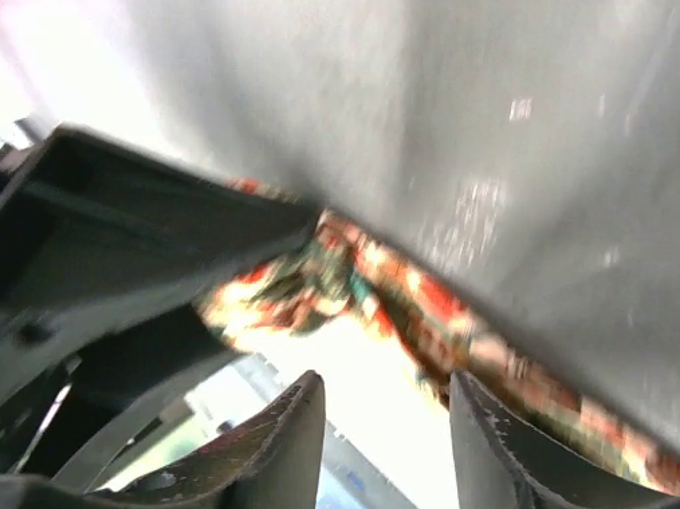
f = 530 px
Operator: To center the gripper on the fabric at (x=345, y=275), go left or right?
Robot: Left
Operator: Is the fabric still farther away than 0.01 m along the line the tool tip is pointing? Yes or no?
Robot: Yes
